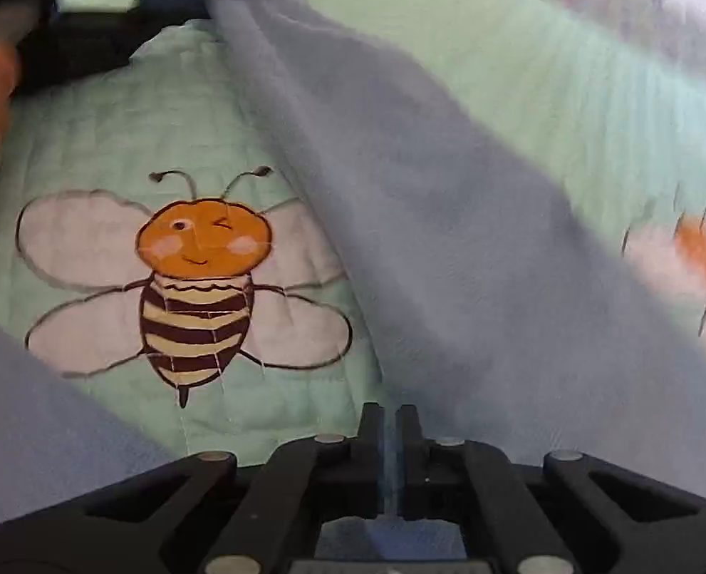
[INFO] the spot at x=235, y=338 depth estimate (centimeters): 20.6
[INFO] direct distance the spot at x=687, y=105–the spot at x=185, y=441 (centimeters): 61.5
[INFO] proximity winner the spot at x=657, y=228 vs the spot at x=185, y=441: spot at x=185, y=441
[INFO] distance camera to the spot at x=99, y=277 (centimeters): 21.0
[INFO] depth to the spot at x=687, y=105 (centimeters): 50.4
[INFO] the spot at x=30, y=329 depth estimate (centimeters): 18.8
